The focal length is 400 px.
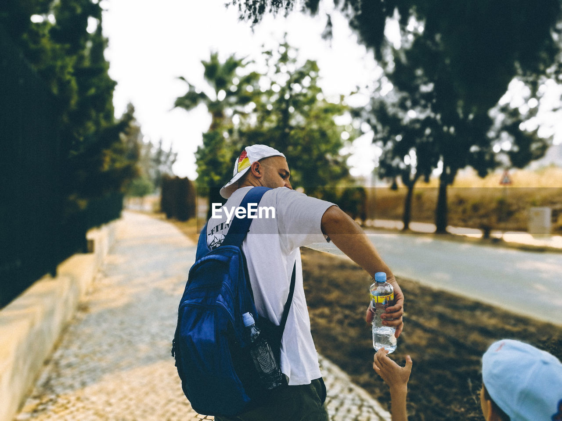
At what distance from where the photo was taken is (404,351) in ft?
15.5

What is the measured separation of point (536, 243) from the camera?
50.1 feet

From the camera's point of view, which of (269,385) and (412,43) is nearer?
(269,385)

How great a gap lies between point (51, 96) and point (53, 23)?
3207 mm

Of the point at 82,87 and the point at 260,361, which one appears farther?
the point at 82,87

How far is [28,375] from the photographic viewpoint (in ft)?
12.3

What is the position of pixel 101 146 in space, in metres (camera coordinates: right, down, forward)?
(-3.45, -1.23, 7.66)

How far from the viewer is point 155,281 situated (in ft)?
28.7

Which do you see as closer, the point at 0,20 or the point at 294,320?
the point at 294,320

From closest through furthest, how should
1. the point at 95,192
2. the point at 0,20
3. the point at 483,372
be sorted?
the point at 483,372 → the point at 0,20 → the point at 95,192

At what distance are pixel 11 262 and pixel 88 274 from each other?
322 centimetres

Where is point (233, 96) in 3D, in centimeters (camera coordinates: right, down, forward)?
(-81, -195, 681)

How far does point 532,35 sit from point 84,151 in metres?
7.36

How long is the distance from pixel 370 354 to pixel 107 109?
31.3ft

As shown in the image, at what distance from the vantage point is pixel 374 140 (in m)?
3.95

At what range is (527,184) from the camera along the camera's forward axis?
16.7 m

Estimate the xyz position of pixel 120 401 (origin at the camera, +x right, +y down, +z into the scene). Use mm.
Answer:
(-1467, 1749, 3654)

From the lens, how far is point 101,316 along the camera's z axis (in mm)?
6234

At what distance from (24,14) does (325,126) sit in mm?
4587

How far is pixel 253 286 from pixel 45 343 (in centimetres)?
414

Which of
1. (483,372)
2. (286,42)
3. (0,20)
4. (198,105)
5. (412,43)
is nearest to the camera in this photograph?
(483,372)

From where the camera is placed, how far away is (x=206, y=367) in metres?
1.35

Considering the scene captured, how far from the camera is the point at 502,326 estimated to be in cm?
558
